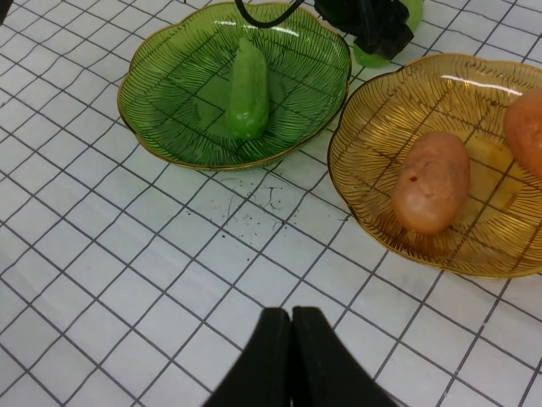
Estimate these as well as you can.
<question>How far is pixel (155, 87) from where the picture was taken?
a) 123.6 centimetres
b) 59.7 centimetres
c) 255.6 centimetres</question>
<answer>b</answer>
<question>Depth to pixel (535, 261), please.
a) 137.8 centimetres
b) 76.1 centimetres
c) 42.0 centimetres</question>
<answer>c</answer>
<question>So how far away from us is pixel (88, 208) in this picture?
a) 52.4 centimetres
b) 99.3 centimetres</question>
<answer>a</answer>
